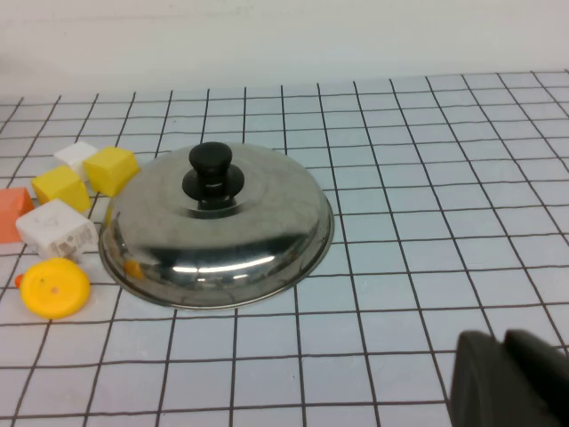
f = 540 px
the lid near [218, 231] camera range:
435 millimeters
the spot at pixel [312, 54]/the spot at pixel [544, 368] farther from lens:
The spot at pixel [312, 54]
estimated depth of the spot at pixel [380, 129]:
637 millimeters
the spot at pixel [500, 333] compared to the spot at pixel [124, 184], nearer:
The spot at pixel [500, 333]
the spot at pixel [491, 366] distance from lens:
97 millimeters
